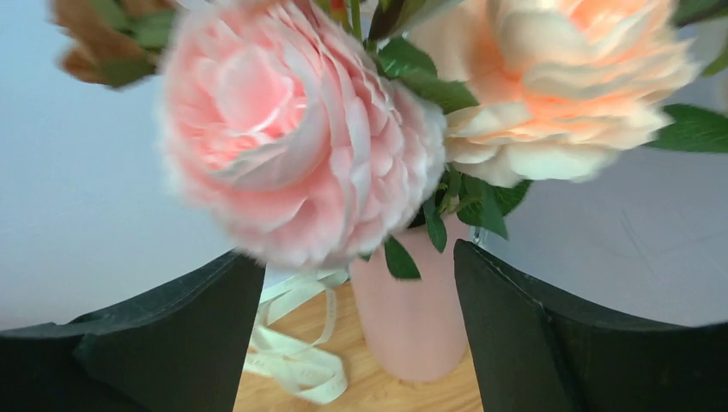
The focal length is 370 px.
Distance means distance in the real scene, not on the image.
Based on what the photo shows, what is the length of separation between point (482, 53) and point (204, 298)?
0.317 ft

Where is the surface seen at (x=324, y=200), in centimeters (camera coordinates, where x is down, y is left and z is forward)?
(-0.1, 0.9, 8.7)

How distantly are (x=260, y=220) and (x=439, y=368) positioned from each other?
0.37m

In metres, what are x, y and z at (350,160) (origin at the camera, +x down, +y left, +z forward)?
(-0.010, 0.002, 0.083)

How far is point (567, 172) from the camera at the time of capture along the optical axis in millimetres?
97

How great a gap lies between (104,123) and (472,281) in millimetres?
324

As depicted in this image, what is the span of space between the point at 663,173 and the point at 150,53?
65.0 cm

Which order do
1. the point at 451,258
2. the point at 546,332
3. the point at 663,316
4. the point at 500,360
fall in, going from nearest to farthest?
the point at 546,332
the point at 500,360
the point at 451,258
the point at 663,316

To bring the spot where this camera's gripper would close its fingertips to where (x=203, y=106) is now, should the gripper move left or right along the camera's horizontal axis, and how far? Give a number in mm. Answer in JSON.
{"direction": "left", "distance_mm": 31}

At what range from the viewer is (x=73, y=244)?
0.38m

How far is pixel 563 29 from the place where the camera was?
8.3 cm

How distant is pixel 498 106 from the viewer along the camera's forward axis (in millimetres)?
95

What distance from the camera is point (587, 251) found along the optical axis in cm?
46.3

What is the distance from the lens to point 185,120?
8.7cm

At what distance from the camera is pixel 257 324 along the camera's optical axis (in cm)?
48.9

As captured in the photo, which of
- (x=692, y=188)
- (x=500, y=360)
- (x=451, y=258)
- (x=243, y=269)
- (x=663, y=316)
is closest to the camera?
(x=500, y=360)

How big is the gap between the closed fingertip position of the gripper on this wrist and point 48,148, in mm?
306

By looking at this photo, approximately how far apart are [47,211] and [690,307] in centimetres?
68.2

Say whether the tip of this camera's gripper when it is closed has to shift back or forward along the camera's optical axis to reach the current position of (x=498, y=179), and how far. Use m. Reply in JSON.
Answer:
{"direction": "back", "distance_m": 0.041}

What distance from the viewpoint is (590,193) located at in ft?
1.68

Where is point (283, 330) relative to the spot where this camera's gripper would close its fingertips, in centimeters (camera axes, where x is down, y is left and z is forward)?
(14.9, 9.6, 33.8)

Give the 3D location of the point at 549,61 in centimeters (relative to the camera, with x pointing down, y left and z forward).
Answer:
(-3.4, -4.5, 8.7)

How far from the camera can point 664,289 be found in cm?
42.9

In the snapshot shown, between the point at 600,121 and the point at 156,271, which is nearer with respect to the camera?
the point at 600,121

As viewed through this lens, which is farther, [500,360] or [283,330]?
[283,330]

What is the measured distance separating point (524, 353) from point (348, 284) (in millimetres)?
444

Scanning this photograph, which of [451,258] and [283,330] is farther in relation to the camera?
[283,330]
